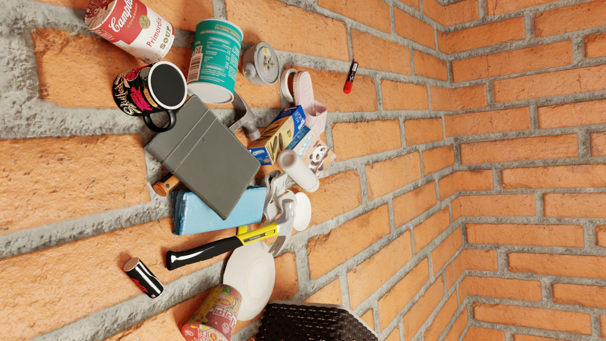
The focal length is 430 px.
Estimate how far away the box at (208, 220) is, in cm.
92.8
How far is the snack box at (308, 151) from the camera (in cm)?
121.3
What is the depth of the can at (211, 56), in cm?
89.6
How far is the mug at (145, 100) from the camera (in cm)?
76.5
